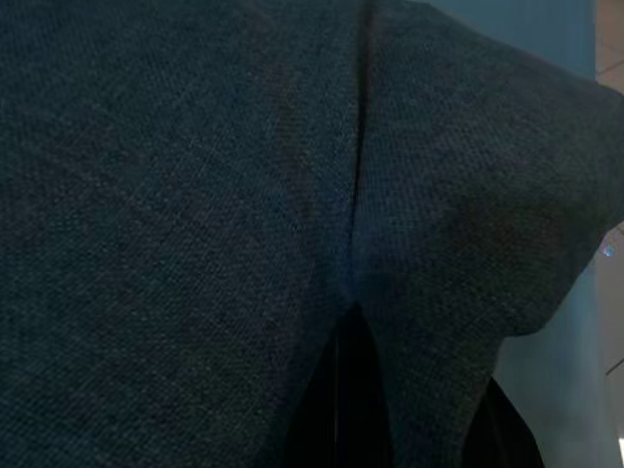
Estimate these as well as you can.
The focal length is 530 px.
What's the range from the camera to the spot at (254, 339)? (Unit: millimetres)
87
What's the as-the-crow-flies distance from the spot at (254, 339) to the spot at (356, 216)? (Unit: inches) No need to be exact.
1
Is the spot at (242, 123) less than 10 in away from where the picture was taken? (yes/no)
Yes
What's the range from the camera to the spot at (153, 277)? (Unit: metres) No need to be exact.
0.09
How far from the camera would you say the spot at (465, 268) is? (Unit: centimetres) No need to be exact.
8
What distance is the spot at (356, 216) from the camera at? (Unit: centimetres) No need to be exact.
9
